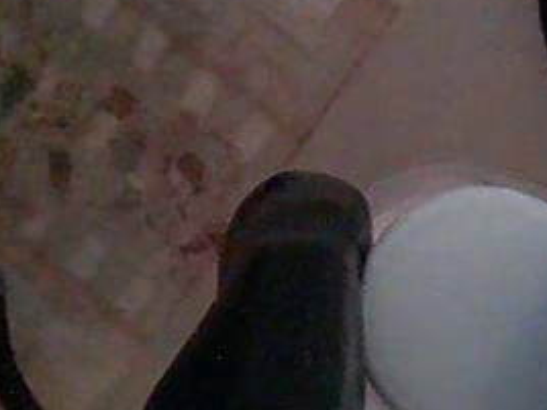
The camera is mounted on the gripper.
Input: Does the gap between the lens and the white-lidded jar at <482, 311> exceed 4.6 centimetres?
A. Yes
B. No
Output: A. Yes
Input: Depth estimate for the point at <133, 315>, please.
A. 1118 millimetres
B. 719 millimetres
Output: B. 719 millimetres
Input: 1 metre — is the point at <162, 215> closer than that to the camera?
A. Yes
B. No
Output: A. Yes
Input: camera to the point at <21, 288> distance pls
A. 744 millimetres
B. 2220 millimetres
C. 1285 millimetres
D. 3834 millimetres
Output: A. 744 millimetres
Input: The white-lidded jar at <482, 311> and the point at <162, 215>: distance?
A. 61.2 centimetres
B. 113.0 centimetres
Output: A. 61.2 centimetres
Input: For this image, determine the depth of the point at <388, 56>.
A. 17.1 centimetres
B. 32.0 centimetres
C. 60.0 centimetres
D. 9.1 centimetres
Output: C. 60.0 centimetres
